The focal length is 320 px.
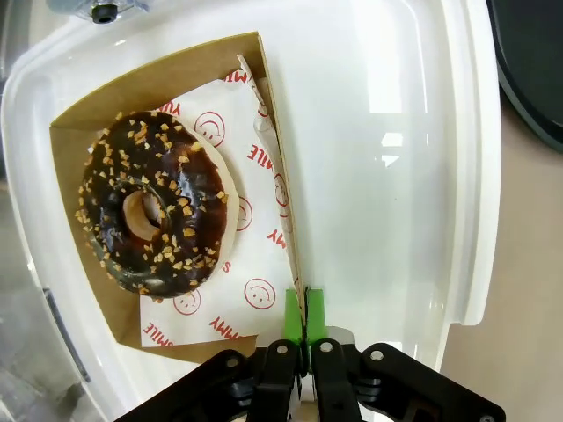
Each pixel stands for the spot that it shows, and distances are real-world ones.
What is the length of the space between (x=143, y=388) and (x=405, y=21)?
301 mm

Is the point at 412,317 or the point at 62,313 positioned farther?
the point at 62,313

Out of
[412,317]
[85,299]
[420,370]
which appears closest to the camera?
[420,370]

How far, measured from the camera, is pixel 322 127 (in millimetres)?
130

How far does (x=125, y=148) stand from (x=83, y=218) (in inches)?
1.93

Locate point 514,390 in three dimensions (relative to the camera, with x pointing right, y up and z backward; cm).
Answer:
(15.4, -11.1, -15.7)

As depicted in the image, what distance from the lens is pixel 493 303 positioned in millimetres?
143

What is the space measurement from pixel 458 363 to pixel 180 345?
0.164 meters

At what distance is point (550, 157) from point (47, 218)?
32.1 cm

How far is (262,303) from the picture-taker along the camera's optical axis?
156 mm

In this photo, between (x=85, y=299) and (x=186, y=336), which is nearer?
(x=186, y=336)

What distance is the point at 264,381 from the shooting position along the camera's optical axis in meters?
0.086

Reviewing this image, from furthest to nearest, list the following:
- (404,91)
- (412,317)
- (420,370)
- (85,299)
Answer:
(85,299) → (412,317) → (404,91) → (420,370)

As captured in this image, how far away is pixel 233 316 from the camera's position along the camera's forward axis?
161mm

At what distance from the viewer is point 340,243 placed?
14.5 cm

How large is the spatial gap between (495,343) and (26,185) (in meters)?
0.342

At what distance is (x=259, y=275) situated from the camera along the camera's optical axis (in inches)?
6.02

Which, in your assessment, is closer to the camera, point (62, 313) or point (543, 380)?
point (543, 380)

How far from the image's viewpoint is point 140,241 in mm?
139

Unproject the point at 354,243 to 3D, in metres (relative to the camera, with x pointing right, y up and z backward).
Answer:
(0.030, -0.008, -0.144)

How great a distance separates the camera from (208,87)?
13.1cm

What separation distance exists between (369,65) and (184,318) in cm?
15.6

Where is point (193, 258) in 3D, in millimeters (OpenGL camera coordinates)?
(-40, -13, -130)
